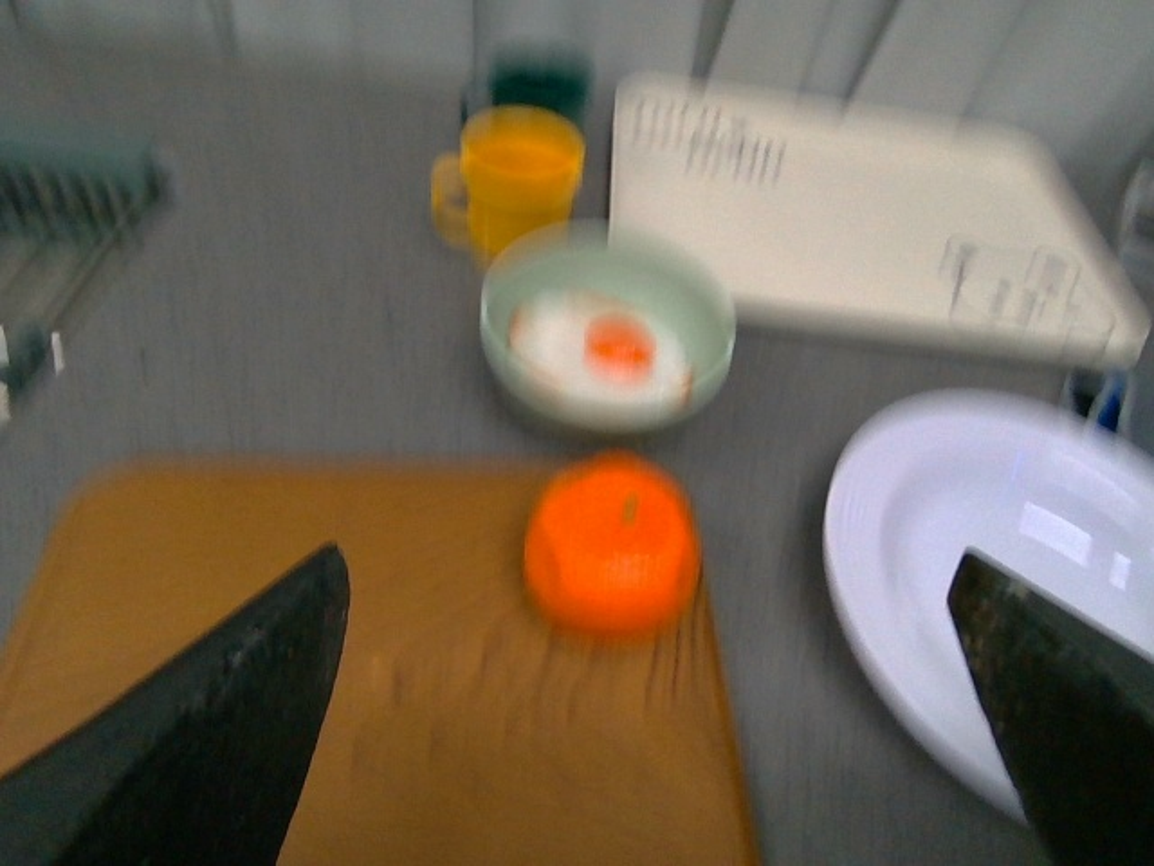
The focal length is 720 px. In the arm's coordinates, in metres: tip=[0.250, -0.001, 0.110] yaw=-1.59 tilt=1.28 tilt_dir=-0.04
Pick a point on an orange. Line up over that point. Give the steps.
Orange: pixel (613, 547)
Spot straight below the gripper: below the image
Error right in the image ≈ 0.018 m
Error up in the image ≈ 0.108 m
Image right, in the arm's axes = (cos(yaw), sin(yaw)) = (cos(-1.59), sin(-1.59)) = (-0.019, -1.000)
Image up, in the arm's axes = (-sin(yaw), cos(yaw)) = (1.000, -0.019)
Move = error right · image right + error up · image up = 0.018 · (-0.019, -1.000) + 0.108 · (1.000, -0.019) = (0.108, -0.020) m
Target = tip + move = (0.250, -0.001) + (0.108, -0.020) = (0.358, -0.021) m
Length of the move = √(0.108² + (-0.020)²) = 0.110 m
Already lined up (within 0.02 m)? 0.110 ≥ 0.02, so no
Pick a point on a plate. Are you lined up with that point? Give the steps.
Plate: pixel (936, 540)
Spot straight below the gripper: below the image
Error right in the image ≈ 0.199 m
Error up in the image ≈ 0.167 m
Image right, in the arm's axes = (cos(yaw), sin(yaw)) = (cos(-1.59), sin(-1.59)) = (-0.019, -1.000)
Image up, in the arm's axes = (-sin(yaw), cos(yaw)) = (1.000, -0.019)
Move = error right · image right + error up · image up = 0.199 · (-0.019, -1.000) + 0.167 · (1.000, -0.019) = (0.163, -0.202) m
Target = tip + move = (0.250, -0.001) + (0.163, -0.202) = (0.413, -0.203) m
Length of the move = √(0.163² + (-0.202)²) = 0.260 m
Lined up (within 0.02 m)? 0.260 ≥ 0.02, so no
